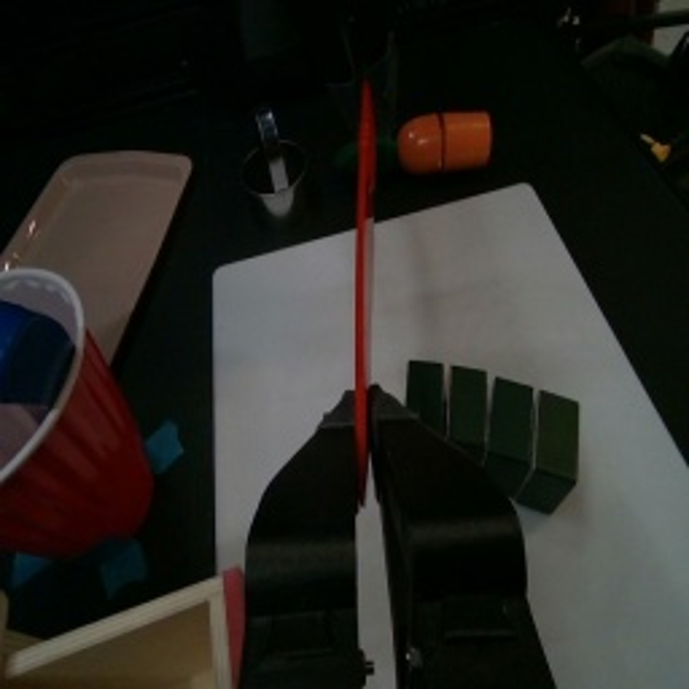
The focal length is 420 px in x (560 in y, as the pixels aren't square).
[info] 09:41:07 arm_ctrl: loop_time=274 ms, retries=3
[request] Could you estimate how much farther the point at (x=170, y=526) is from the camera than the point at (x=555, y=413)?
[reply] ~39 millimeters
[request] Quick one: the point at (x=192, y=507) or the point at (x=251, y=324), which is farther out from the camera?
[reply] the point at (x=251, y=324)
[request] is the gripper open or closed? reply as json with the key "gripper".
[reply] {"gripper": "closed"}
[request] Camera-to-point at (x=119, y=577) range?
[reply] ~255 millimeters
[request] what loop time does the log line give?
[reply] 274 ms
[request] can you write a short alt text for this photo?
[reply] a black robot gripper reaches over a dark table with a white board, some green blocks and a red cup on it.
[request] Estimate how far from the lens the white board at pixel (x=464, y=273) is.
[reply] ~329 millimeters
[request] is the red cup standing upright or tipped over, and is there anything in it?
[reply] it's upright and has something blue inside.
